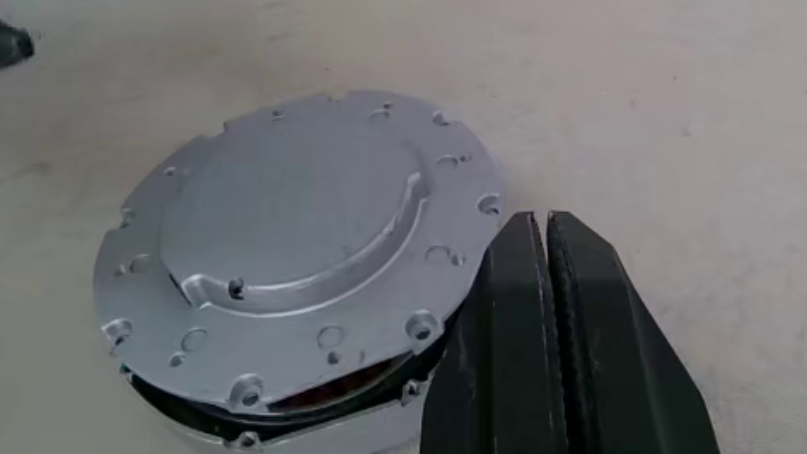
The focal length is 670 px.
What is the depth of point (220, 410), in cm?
12.1
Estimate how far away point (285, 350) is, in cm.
11.7
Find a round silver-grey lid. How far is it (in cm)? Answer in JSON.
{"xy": [302, 246], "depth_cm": 12.5}
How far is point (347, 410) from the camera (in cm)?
11.9
